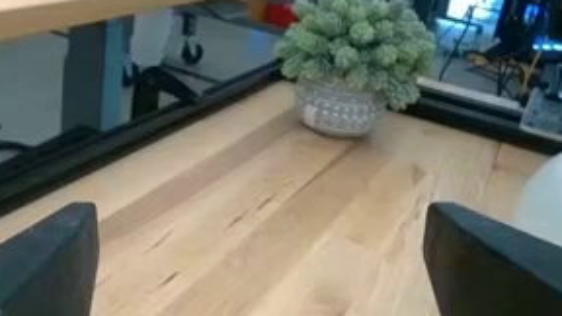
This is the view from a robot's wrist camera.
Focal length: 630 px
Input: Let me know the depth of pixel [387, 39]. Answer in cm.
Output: I'd estimate 60.9 cm.
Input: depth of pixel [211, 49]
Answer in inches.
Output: 135.1 in or so.
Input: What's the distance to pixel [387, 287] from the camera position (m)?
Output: I'd estimate 0.436 m.
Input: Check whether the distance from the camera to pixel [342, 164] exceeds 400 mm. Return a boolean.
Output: True
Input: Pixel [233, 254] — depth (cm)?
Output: Estimated at 43.8 cm.
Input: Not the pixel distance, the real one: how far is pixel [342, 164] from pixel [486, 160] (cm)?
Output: Somewhere around 16.3 cm.
